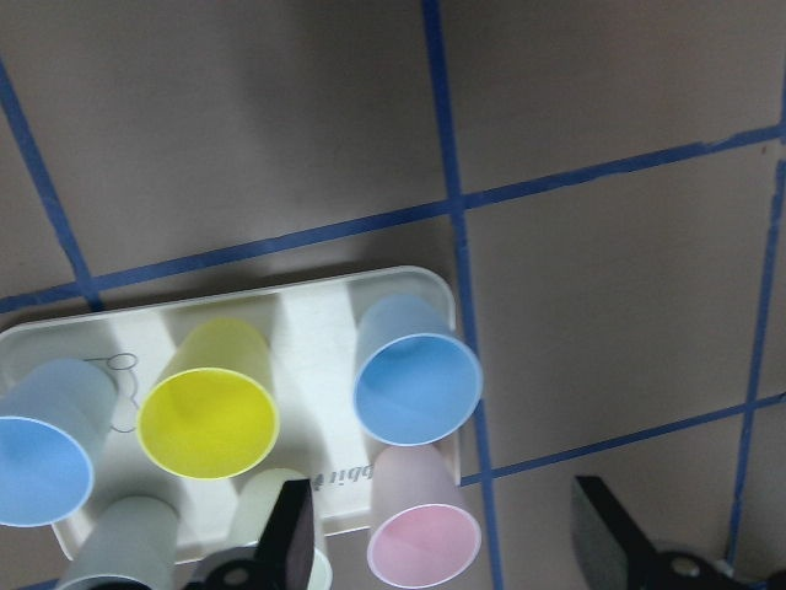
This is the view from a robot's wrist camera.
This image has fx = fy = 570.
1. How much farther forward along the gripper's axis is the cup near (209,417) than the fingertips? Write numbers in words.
eighteen centimetres
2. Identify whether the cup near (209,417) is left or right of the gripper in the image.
left
